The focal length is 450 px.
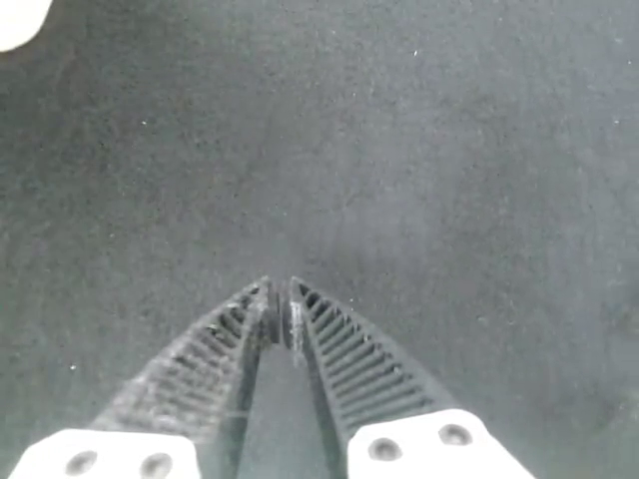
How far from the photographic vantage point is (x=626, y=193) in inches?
7.87

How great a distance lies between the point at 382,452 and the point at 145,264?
0.11 meters

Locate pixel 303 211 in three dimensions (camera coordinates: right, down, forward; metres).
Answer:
(-0.004, -0.009, 0.171)

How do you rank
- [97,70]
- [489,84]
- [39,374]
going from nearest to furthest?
[39,374]
[97,70]
[489,84]

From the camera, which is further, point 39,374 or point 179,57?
point 179,57

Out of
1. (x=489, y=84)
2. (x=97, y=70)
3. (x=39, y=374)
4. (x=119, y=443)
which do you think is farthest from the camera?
(x=489, y=84)

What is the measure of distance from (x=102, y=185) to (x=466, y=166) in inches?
5.54

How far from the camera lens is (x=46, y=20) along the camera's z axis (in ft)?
0.55

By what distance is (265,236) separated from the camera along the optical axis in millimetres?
167

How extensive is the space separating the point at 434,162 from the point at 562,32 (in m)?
0.09

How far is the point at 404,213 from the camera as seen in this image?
17.9cm

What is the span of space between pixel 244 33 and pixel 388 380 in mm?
147

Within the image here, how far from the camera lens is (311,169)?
6.89 inches

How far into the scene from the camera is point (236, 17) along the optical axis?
0.593ft

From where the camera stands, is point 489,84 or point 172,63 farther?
point 489,84

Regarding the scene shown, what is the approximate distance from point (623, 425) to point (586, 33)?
0.17 m

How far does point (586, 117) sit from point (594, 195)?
0.04 meters

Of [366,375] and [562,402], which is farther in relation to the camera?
[562,402]

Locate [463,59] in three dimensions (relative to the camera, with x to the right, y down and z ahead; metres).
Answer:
(0.065, -0.075, 0.197)

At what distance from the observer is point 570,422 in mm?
176

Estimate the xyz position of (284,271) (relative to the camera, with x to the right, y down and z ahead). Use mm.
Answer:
(-11, 14, 166)

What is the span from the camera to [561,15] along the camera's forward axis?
8.30 inches

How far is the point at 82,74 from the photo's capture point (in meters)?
0.17
